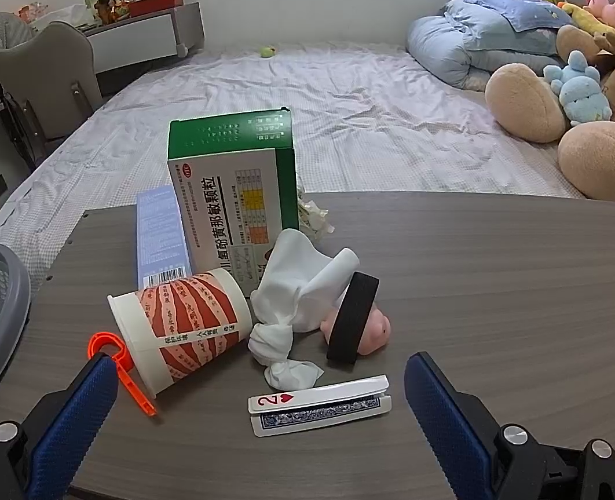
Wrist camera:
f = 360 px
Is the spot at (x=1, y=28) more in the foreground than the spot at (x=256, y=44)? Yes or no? yes
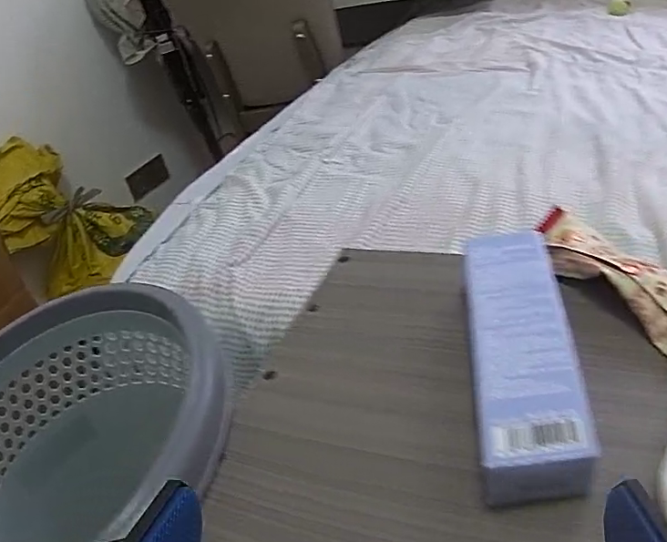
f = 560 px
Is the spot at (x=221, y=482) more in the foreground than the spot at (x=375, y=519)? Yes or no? no
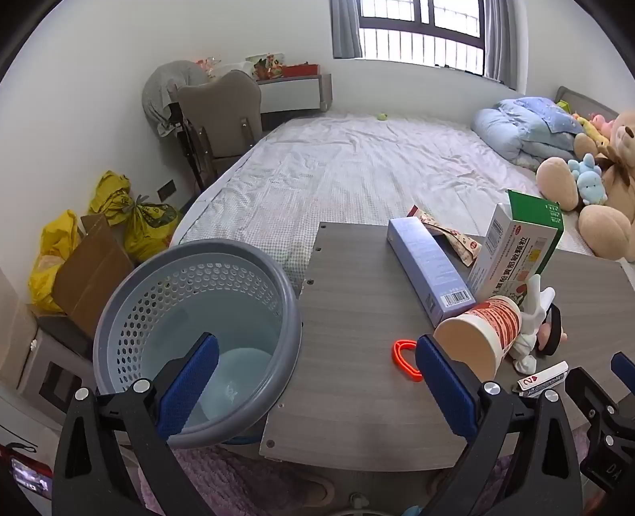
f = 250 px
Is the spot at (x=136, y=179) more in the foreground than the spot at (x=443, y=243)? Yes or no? no
